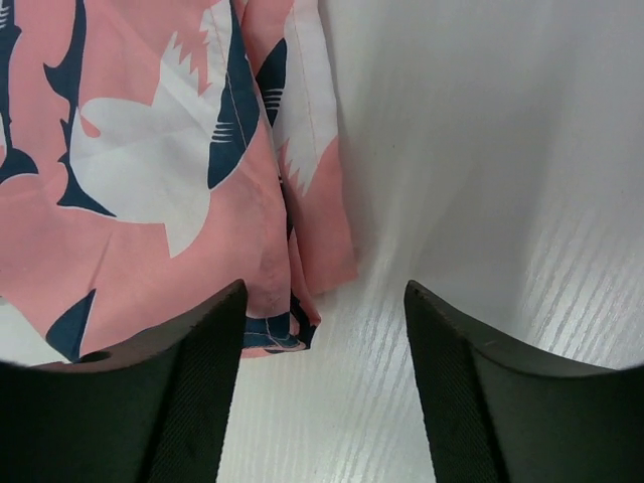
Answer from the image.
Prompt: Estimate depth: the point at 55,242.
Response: 200 mm.

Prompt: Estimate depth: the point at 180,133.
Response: 169 mm.

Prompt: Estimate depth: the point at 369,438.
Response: 187 mm.

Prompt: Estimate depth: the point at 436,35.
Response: 155 mm.

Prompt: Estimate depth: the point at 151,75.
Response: 167 mm.

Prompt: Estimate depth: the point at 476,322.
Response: 103 mm.

